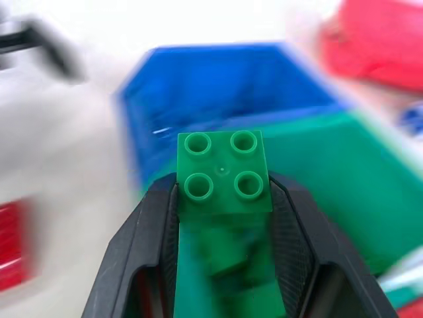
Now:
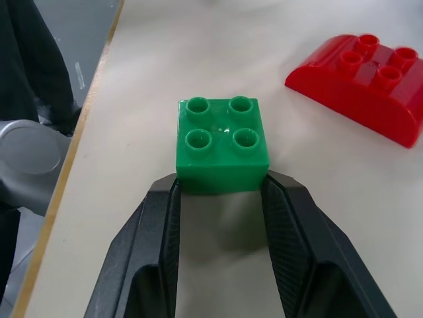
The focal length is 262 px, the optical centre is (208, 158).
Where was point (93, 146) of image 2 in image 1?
out of view
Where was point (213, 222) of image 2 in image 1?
out of view
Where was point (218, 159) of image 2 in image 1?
moved
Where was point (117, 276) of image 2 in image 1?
on the gripper
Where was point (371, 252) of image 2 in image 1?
out of view
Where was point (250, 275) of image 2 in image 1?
out of view
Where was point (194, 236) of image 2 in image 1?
out of view
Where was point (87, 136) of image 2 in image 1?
out of view
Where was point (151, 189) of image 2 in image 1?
on the gripper
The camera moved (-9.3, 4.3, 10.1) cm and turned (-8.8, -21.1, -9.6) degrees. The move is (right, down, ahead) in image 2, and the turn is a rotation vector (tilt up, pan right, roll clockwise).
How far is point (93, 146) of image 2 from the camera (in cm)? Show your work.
In image 1: out of view, so can't triangulate
Estimated depth ≈ 11.7 cm
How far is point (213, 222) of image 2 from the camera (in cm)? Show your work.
In image 1: out of view, so can't triangulate
Estimated depth ≈ 9.7 cm
